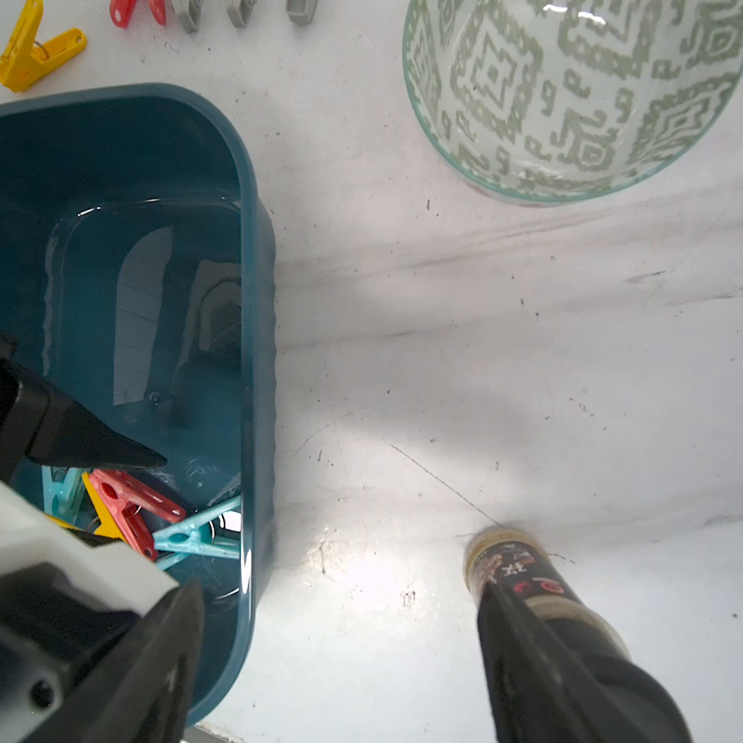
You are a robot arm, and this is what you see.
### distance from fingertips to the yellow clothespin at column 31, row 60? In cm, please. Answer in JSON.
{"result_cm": 33.1}

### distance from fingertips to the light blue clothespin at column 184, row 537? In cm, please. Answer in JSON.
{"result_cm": 15.4}

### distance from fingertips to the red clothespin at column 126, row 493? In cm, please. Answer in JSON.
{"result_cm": 16.8}

